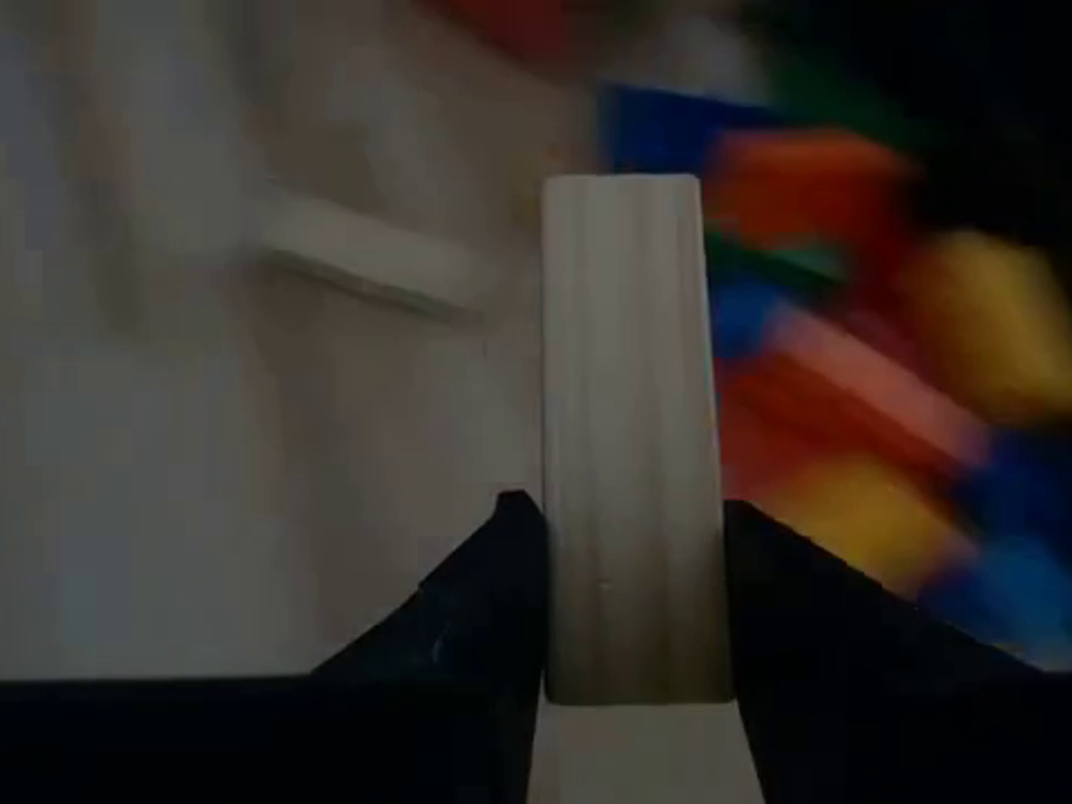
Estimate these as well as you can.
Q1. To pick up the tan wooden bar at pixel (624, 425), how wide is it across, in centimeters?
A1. Probably around 2 cm.

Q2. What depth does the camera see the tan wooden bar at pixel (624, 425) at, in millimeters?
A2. I'd estimate 98 mm.

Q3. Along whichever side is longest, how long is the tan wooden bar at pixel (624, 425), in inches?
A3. 3 in or so.

